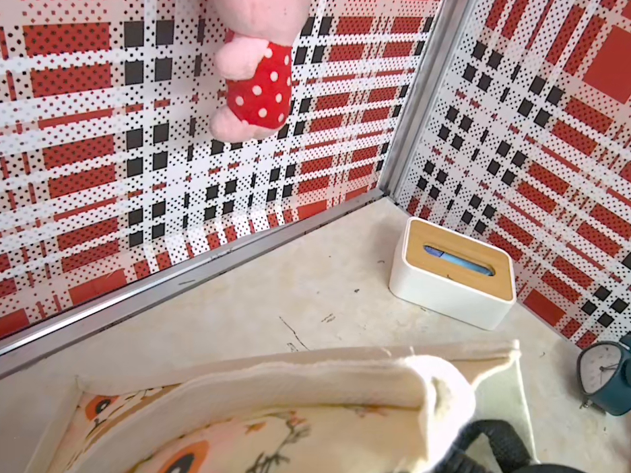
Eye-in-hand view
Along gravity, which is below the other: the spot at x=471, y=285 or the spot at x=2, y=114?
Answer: The spot at x=471, y=285.
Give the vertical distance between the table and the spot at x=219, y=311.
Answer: 0.0 cm.
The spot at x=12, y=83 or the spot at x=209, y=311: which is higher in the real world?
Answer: The spot at x=12, y=83.
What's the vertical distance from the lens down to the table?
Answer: 44.9 cm.
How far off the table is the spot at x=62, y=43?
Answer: 26.5 cm.
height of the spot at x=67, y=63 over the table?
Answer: 24.9 cm.
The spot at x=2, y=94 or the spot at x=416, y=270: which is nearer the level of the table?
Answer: The spot at x=416, y=270.
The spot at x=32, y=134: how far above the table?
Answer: 19.3 cm.
